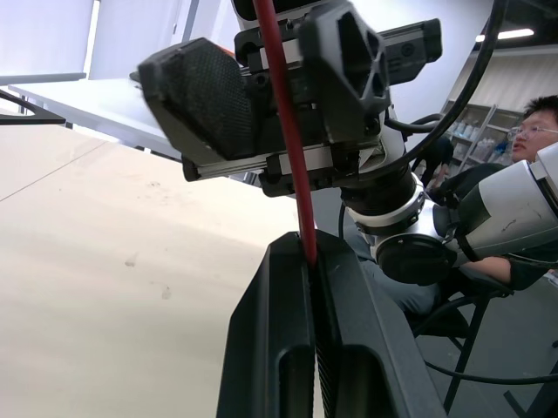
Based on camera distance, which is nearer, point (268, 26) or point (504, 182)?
point (268, 26)

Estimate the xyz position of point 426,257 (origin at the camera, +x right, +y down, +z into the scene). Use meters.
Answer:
(0.136, 0.040, 0.302)

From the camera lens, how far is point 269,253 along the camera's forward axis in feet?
0.250

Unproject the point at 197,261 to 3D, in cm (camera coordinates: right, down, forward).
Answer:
(-8.5, 5.5, 38.3)

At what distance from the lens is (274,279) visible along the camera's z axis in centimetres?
6.9

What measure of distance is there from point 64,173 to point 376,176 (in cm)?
41.9

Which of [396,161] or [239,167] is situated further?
[396,161]

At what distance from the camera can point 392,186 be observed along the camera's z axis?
0.876 feet

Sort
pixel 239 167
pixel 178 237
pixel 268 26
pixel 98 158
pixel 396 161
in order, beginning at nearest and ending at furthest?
pixel 268 26
pixel 239 167
pixel 396 161
pixel 178 237
pixel 98 158

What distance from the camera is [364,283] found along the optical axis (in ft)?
0.221

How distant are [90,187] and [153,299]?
0.231 m

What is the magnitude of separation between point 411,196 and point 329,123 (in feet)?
0.713

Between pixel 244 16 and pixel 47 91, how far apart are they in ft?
3.526

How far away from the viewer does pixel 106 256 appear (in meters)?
0.335

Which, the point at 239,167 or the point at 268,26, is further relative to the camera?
the point at 239,167

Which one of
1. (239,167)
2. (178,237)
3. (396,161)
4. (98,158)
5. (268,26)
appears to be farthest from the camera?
(98,158)

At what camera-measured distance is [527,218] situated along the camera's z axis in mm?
260

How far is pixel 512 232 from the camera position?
270mm

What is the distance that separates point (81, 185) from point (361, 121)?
457 millimetres

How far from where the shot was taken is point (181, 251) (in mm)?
391

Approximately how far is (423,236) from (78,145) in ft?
1.815

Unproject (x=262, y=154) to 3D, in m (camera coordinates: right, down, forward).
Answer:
(-0.004, -0.021, 0.122)

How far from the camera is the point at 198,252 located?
1.319 feet
